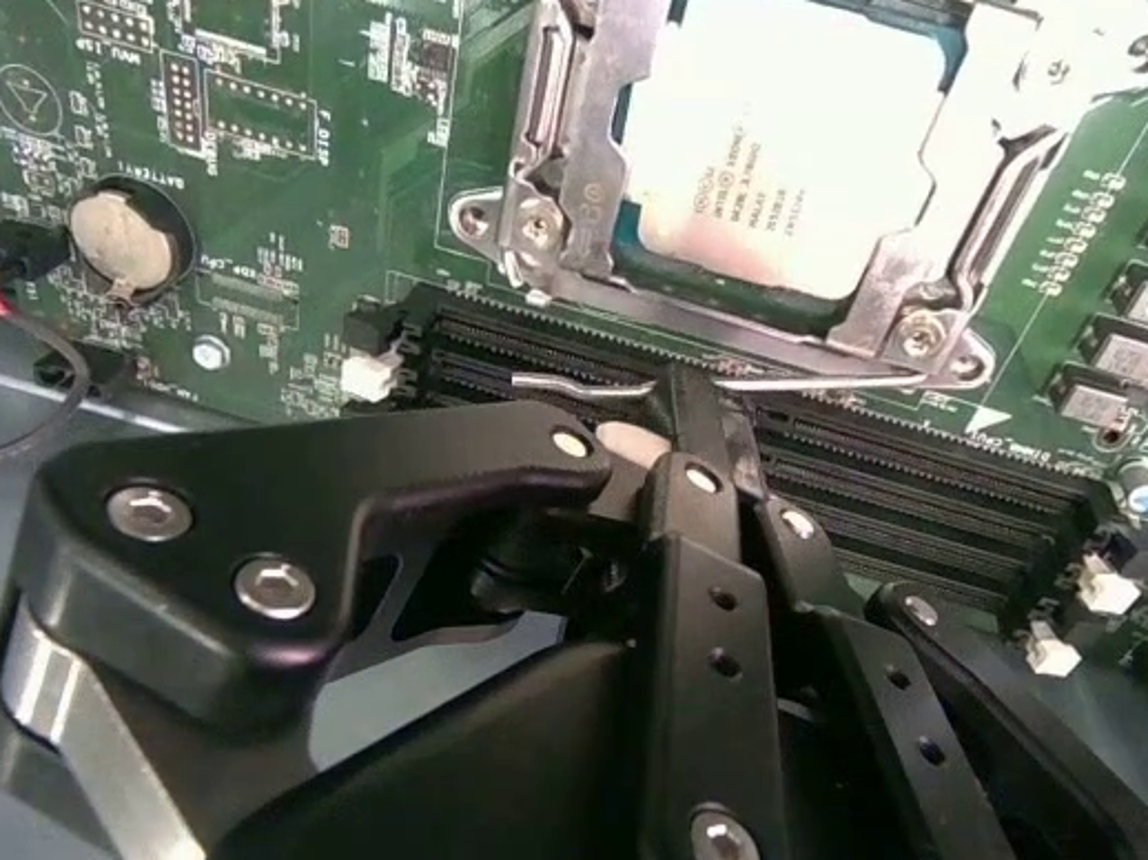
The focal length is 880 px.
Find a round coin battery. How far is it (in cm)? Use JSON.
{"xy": [116, 236], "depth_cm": 16.8}
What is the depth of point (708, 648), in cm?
8.3
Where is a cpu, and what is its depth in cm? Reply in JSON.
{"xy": [792, 138], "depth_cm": 13.7}
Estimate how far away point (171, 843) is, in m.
0.06
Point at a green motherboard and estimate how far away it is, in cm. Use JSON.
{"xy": [258, 91], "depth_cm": 15.4}
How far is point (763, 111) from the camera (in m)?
0.14
